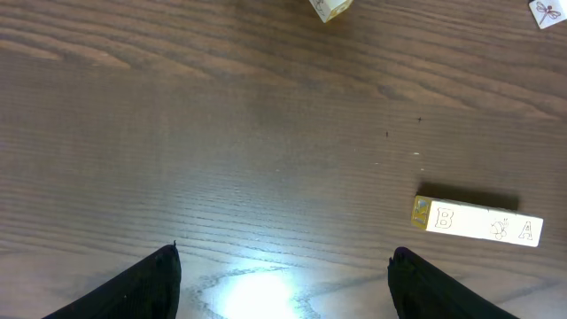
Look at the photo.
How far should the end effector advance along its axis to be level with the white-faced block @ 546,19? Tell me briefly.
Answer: 25.6 cm or so.
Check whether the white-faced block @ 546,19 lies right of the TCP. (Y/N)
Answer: Y
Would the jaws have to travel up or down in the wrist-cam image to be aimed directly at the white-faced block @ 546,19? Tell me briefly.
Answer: It has to go up to point at the white-faced block @ 546,19.
